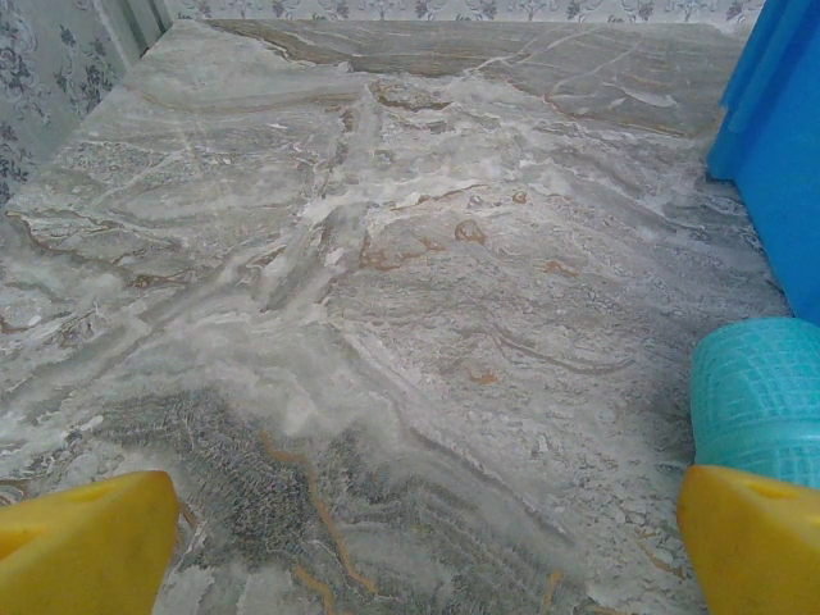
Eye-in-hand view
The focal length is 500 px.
Prompt: Measure the sideways offset of the teal cylinder at (759,397) from the jaws.
Response: right 8.7 centimetres

Prompt: Suppose you drive the end effector forward by 9.2 centimetres. Would you still come up short of the teal cylinder at (759,397)? Reply YES or NO.
Response: NO

